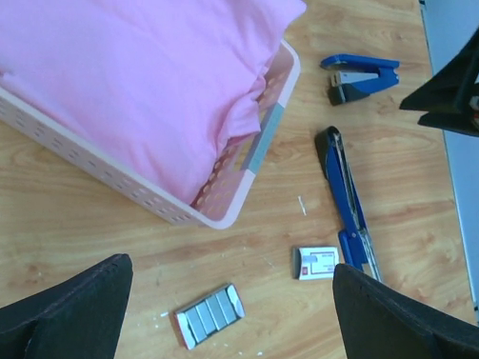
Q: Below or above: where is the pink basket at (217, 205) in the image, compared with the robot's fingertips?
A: above
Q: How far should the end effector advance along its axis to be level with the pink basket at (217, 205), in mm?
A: 146 millimetres
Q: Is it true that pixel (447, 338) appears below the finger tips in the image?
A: yes
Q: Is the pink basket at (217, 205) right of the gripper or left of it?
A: left
